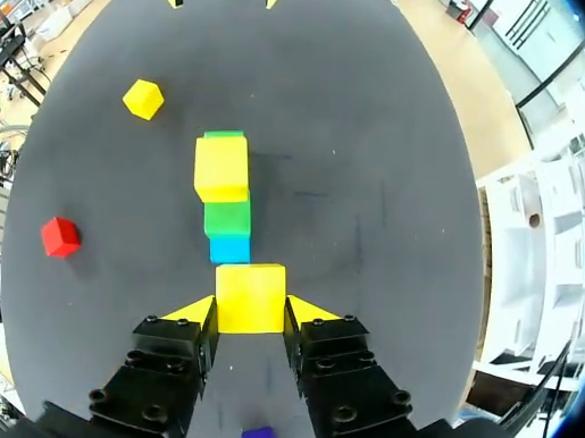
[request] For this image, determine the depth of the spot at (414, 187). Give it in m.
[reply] 0.250 m, roughly.
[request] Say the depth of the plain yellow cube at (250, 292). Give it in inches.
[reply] Around 3.9 in.
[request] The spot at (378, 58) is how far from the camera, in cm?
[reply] Somewhere near 29.2 cm.
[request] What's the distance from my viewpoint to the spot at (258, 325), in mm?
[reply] About 95 mm from the camera.
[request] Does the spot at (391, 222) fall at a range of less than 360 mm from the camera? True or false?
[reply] true
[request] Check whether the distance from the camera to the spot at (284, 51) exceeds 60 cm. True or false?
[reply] false
